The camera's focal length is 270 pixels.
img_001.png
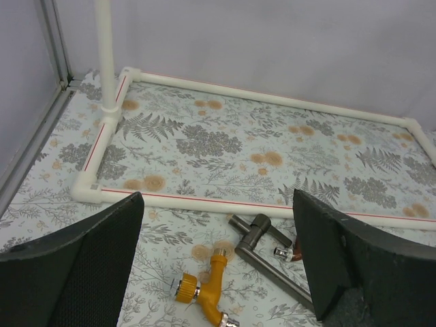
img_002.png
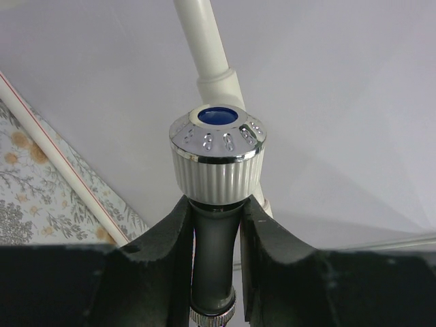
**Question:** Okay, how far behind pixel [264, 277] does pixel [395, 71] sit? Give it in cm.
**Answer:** Approximately 39.9 centimeters.

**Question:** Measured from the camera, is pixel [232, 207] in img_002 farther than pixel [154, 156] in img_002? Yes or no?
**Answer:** No.

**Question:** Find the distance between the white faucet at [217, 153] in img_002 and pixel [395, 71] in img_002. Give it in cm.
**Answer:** Approximately 50.7 centimeters.

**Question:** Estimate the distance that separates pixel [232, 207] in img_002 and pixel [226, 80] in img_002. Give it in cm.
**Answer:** Approximately 13.4 centimeters.

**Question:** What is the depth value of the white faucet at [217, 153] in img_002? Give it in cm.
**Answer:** Approximately 9.3 centimeters.

